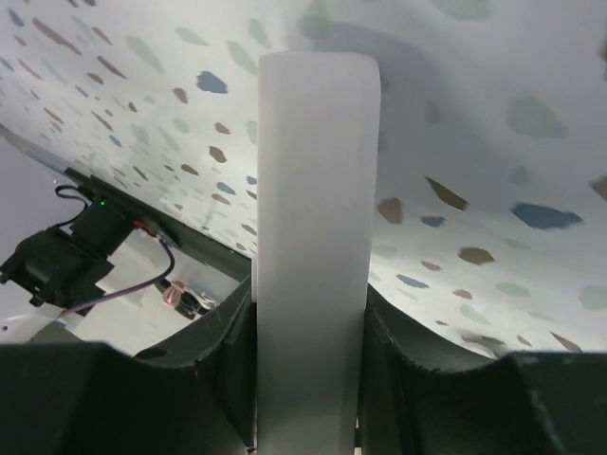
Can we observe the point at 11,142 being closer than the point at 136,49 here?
No

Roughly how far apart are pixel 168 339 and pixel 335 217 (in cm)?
4.6

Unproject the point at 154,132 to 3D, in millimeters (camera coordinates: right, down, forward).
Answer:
(-101, -65, 239)

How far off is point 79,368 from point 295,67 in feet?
0.221

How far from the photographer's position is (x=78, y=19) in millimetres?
172

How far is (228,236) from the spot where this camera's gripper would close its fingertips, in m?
0.222

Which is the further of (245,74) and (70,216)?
(70,216)

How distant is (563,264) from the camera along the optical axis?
0.427 ft

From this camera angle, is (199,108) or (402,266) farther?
(402,266)

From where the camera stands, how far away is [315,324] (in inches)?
3.66

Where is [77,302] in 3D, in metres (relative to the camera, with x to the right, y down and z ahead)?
(-0.293, 0.087, 0.463)

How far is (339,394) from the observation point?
10.2 centimetres

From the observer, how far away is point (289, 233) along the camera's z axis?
83 millimetres

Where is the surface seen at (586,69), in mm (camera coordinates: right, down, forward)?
(57, -34, 76)

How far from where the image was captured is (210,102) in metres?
0.171

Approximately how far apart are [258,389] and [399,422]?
0.047 meters

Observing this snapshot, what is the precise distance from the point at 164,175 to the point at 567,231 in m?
0.281

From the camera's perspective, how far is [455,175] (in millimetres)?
123

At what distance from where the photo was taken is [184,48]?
0.481ft

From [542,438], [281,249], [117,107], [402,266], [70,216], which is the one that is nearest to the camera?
[542,438]

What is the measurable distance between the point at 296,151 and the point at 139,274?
0.733 metres

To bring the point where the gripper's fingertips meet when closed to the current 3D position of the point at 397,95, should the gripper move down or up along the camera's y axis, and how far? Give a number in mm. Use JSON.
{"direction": "up", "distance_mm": 58}

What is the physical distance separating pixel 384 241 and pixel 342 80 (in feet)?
0.401

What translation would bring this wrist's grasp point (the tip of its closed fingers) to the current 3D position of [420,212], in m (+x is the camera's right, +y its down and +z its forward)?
(0.046, -0.026, 0.002)

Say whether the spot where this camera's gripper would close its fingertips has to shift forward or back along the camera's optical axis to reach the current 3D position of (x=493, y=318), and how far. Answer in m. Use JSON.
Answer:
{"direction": "forward", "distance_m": 0.046}

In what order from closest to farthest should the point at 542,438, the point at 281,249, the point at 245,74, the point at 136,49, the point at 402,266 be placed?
the point at 542,438 < the point at 281,249 < the point at 245,74 < the point at 136,49 < the point at 402,266

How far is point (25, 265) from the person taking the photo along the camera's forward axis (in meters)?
0.427
